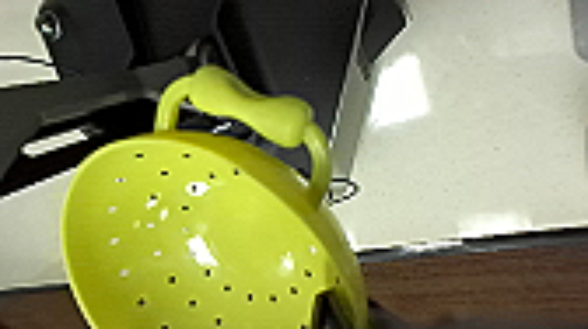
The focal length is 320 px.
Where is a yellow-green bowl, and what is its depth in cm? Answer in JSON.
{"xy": [197, 232], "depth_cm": 15.9}
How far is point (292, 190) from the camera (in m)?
0.144
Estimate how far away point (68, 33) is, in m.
0.613
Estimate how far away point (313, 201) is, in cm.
14.4
